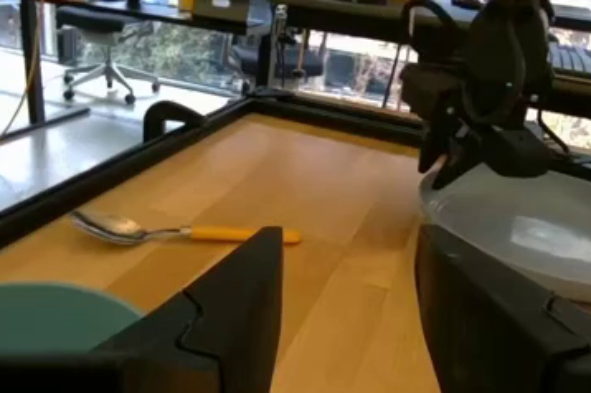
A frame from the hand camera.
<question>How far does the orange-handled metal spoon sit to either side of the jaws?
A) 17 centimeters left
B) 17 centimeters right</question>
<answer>A)</answer>
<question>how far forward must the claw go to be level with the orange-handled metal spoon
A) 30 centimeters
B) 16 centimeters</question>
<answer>A)</answer>
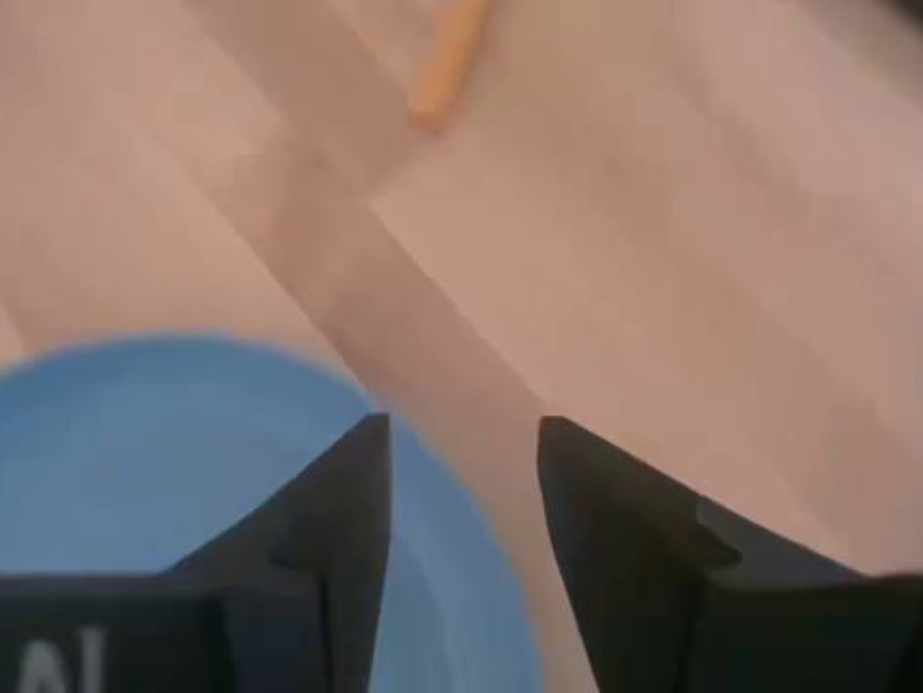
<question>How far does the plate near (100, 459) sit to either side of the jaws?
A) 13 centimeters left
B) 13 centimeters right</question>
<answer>A)</answer>
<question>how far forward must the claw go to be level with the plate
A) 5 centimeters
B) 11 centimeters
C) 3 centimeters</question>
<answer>B)</answer>
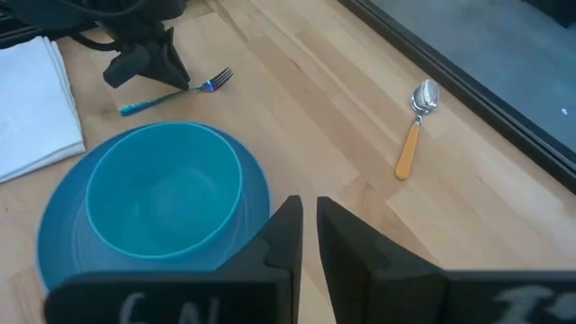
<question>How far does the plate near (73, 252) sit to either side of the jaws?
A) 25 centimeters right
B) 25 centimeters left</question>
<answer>B)</answer>
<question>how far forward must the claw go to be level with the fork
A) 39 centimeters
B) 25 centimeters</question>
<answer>A)</answer>
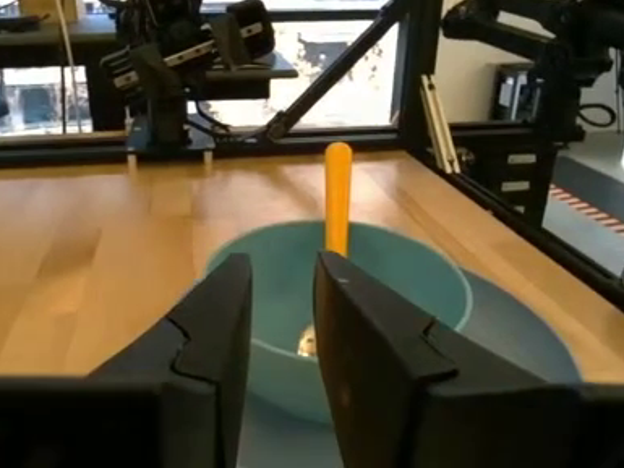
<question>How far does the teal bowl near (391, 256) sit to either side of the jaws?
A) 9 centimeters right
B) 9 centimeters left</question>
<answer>A)</answer>
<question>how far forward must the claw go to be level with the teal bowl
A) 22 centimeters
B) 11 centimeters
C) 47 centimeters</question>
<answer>A)</answer>
